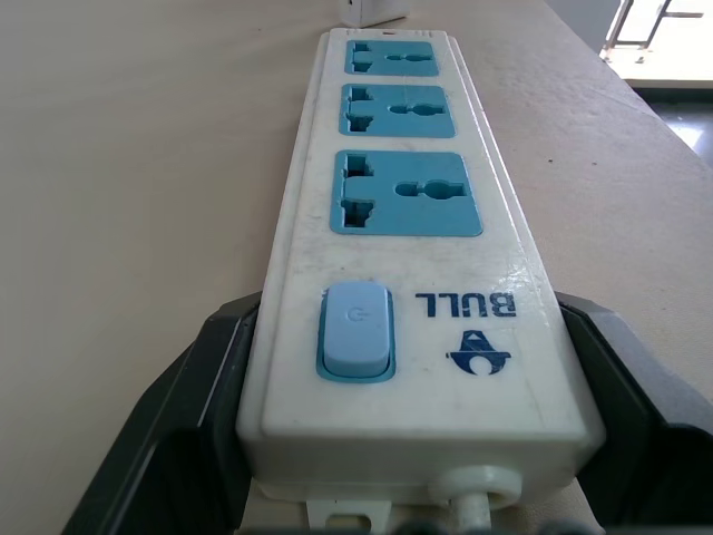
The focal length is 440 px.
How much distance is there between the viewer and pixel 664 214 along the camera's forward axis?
0.148m

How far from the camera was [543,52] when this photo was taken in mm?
247

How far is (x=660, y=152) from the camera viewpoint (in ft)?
0.575

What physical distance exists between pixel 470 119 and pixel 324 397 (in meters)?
0.100

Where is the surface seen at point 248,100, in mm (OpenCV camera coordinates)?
(-51, -80, 206)

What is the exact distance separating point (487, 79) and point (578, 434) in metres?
0.203

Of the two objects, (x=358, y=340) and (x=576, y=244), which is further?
(x=576, y=244)

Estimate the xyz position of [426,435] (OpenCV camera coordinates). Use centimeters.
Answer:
(1.0, 2.5, 6.5)

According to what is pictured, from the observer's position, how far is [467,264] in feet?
0.288

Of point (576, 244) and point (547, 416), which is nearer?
point (547, 416)

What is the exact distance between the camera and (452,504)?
0.072m

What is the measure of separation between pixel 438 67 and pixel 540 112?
6.7 cm

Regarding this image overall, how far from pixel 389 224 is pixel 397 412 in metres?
0.043

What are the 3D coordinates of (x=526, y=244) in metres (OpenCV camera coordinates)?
(0.036, -0.005, 0.093)

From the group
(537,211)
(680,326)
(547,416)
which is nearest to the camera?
(547,416)

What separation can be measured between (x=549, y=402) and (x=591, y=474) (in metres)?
0.015

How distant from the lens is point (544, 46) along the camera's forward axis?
0.835ft

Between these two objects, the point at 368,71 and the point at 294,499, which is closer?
the point at 294,499

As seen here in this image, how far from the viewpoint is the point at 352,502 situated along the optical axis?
0.082m

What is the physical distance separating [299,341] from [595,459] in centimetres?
5.1

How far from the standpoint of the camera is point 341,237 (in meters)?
0.093

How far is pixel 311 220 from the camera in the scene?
0.320ft

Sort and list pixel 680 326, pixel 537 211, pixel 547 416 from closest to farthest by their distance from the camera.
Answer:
1. pixel 547 416
2. pixel 680 326
3. pixel 537 211
